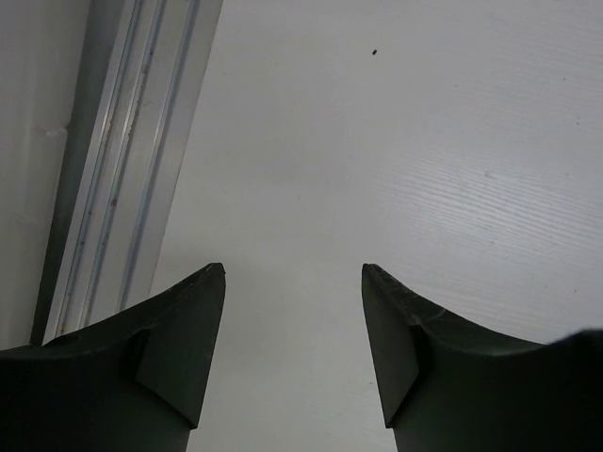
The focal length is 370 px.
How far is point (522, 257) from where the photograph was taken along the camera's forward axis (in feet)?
0.971

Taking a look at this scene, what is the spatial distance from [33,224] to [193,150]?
175mm

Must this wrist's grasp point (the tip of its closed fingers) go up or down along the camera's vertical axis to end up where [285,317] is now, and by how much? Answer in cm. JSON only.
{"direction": "down", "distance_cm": 5.6}

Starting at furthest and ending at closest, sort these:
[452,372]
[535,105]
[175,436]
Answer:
[535,105]
[175,436]
[452,372]

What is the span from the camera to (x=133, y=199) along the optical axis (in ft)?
1.079

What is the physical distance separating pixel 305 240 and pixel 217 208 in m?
0.079

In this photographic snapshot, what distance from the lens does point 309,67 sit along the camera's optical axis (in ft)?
0.998

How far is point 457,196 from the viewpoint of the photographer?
0.979 feet

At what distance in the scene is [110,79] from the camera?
1.131 feet

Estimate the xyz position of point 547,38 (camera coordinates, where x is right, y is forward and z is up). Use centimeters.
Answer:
(19.7, 29.4, 15.6)

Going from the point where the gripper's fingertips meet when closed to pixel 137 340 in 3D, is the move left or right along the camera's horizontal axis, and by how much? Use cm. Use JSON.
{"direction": "left", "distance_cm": 2.8}

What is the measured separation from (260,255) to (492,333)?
0.243 meters

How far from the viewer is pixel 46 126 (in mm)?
339

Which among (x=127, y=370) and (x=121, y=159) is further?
(x=121, y=159)

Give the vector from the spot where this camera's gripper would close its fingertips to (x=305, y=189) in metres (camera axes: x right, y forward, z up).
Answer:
(0.007, 0.155, 0.050)

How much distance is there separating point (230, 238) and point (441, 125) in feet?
0.645

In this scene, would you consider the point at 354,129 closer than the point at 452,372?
No

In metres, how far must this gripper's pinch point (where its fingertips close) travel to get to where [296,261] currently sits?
0.156

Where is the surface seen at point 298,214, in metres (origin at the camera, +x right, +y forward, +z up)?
(-0.005, 0.305, 0.014)

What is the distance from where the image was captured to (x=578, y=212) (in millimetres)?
294

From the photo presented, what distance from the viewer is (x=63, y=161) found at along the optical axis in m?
0.372

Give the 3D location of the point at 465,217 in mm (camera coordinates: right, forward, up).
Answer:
(131, 298, 12)

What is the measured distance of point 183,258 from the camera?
1.019ft

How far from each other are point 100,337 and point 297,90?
10.64 inches

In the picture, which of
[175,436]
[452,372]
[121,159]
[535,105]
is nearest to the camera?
[452,372]

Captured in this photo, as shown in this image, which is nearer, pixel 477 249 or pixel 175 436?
pixel 175 436

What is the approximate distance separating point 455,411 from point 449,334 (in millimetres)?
18
